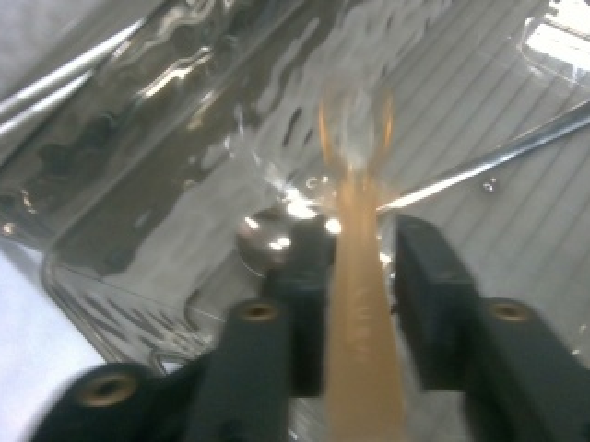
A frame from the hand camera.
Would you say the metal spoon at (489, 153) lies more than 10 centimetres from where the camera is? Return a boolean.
True
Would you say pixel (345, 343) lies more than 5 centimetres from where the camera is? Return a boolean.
True
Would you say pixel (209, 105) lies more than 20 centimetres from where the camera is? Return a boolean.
False
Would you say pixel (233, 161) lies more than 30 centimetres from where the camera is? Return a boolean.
False
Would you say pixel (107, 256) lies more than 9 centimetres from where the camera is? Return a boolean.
True
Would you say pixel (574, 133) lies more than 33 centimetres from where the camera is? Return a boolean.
False
